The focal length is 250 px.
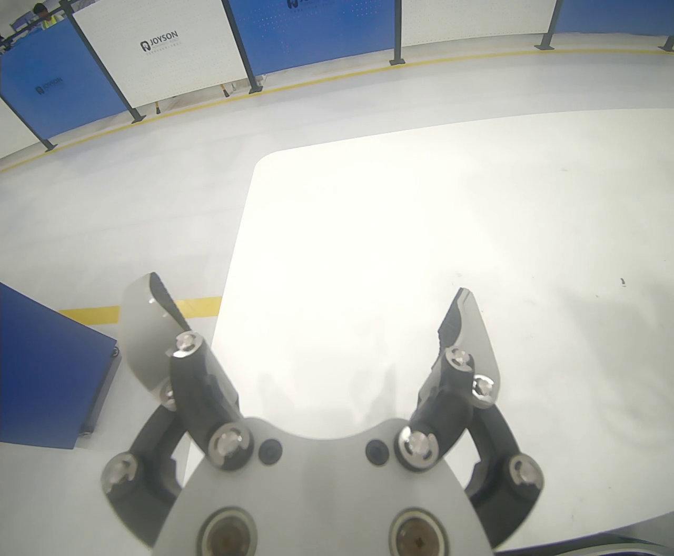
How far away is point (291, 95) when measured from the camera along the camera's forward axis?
2409mm

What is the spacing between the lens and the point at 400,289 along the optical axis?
302 millimetres

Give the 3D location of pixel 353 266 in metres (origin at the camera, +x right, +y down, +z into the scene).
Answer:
(0.034, -0.016, 0.333)

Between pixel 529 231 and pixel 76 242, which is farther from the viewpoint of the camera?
pixel 76 242

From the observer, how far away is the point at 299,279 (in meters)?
0.335

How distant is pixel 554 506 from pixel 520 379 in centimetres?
9.9

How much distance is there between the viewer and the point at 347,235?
1.201ft

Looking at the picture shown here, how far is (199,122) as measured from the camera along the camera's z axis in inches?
98.38

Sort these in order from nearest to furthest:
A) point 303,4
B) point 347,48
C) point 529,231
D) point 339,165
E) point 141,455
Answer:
1. point 141,455
2. point 529,231
3. point 339,165
4. point 303,4
5. point 347,48

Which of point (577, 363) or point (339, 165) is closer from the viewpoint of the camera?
point (577, 363)

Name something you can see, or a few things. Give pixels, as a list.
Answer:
- blue cabinet [47, 369]

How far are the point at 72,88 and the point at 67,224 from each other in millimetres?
2270

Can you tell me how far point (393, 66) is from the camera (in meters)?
2.373

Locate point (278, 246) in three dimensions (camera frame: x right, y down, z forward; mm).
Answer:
(-73, -47, 376)

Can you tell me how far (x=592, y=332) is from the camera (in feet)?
0.783

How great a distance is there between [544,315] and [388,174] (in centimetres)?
30.6

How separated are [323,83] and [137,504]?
310.7cm

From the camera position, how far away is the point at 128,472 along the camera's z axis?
6.2cm
